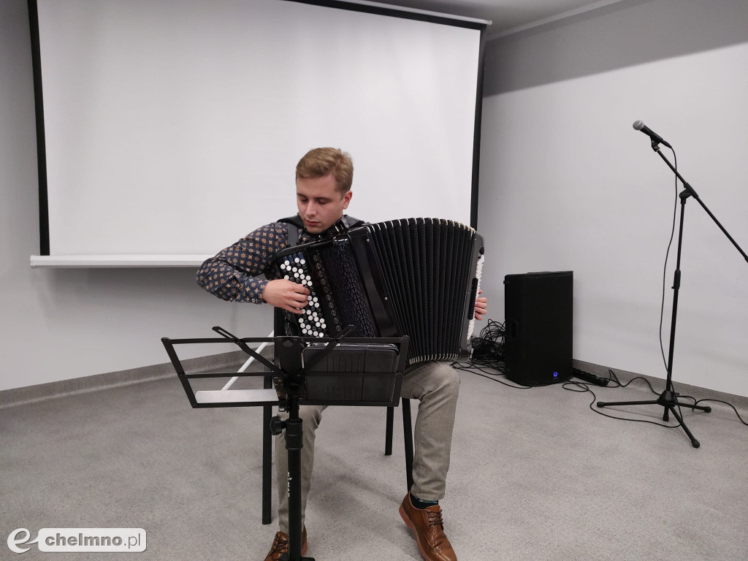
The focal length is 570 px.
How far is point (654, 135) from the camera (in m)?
2.314
